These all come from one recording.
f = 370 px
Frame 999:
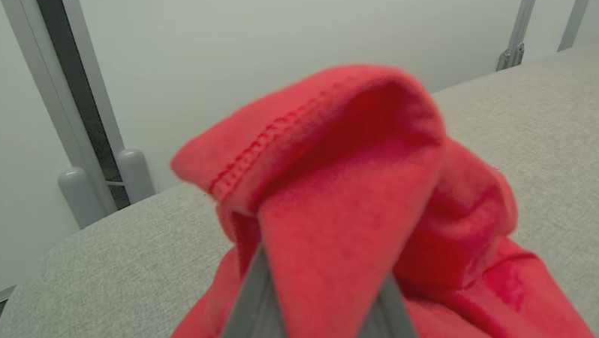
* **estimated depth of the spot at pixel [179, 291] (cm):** 24.0
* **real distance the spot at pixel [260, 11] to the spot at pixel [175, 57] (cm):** 15.1
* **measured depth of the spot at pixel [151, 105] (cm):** 56.7
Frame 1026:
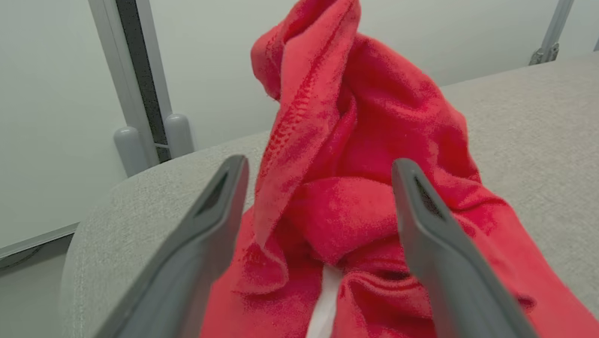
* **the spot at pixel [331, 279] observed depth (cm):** 15.4
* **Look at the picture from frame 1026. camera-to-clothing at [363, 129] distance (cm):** 15.1
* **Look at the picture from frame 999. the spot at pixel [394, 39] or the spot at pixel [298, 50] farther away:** spot at pixel [394, 39]
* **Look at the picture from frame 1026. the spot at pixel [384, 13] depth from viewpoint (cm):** 70.9
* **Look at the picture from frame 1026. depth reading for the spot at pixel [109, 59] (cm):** 54.5
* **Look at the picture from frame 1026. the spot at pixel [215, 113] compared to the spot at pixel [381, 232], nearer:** spot at pixel [381, 232]
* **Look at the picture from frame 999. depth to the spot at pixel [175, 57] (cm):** 54.7
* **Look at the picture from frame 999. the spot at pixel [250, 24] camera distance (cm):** 57.8
